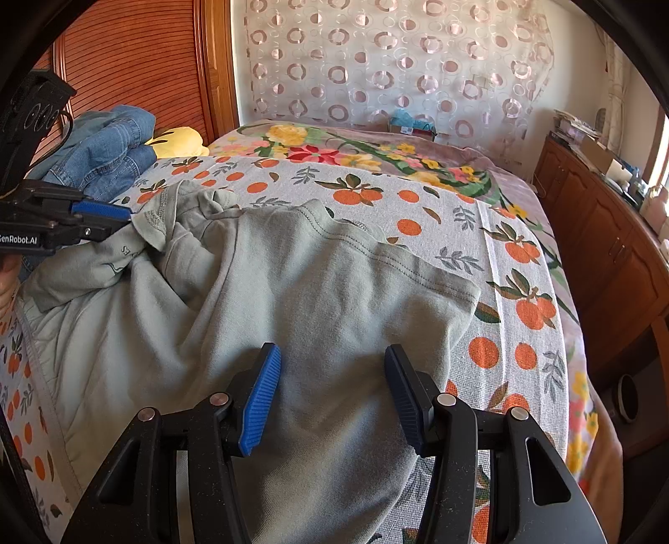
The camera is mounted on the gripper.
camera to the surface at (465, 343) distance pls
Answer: Roughly 5.7 in
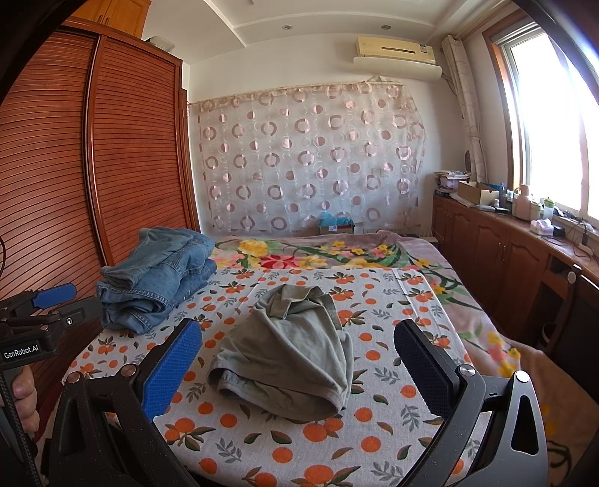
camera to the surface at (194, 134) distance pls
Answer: Roughly 81.8 in
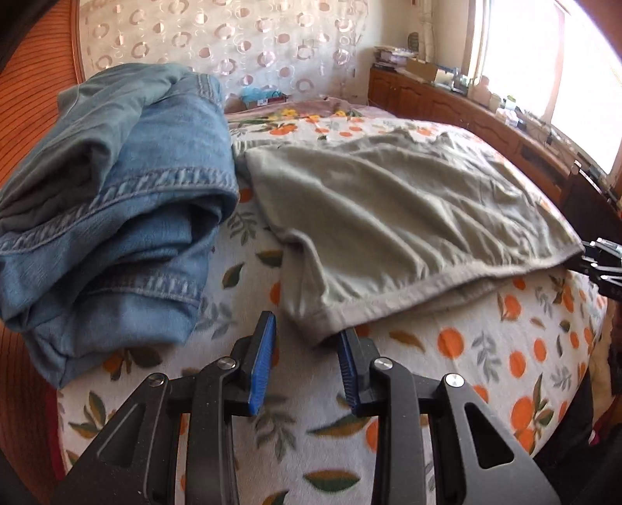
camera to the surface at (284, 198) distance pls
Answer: Roughly 6.9 in
